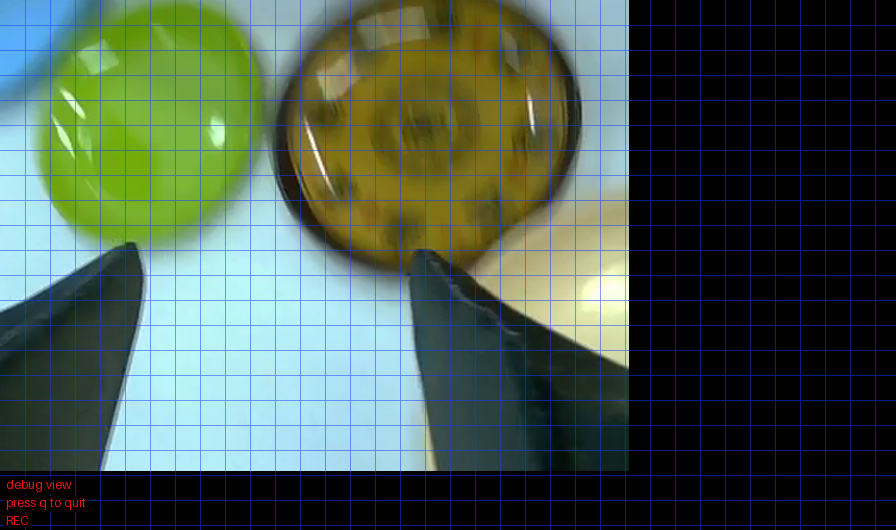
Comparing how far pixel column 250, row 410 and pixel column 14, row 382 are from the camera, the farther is pixel column 250, row 410.
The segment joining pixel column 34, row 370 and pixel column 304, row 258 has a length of 256 millimetres.
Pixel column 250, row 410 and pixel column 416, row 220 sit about 129 millimetres from each other.
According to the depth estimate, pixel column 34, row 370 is 93 millimetres from the camera.
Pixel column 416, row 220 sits 324 millimetres from the camera.
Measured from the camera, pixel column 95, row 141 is 401 millimetres away.
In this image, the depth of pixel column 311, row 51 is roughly 354 millimetres.
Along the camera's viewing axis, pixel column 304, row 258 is 346 millimetres out.
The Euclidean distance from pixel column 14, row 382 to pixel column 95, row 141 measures 337 millimetres.
